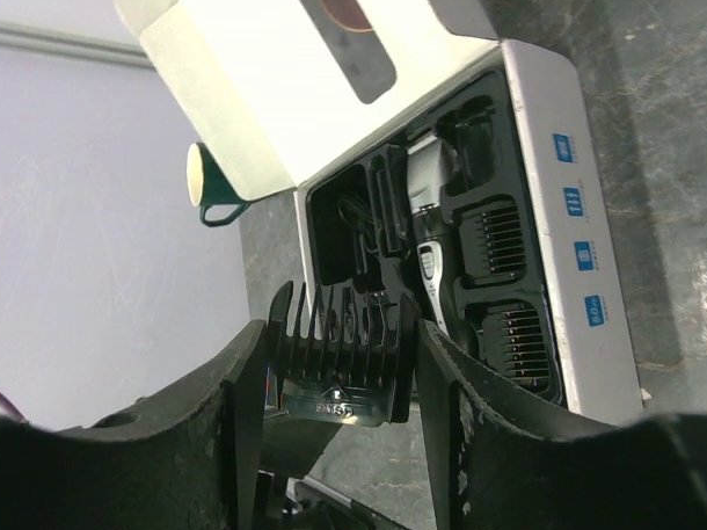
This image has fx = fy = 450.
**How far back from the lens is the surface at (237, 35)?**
390 millimetres

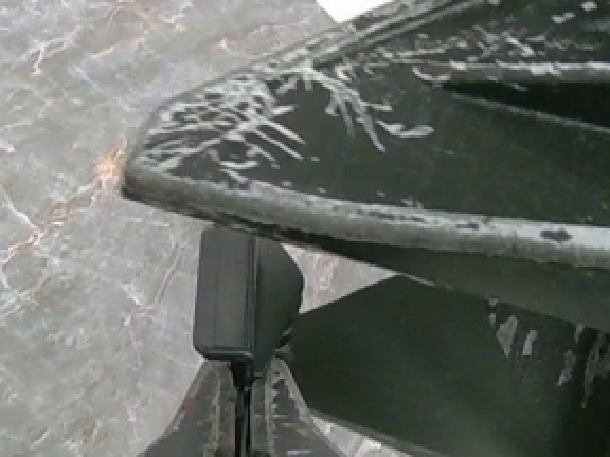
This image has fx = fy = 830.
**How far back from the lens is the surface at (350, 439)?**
408 millimetres

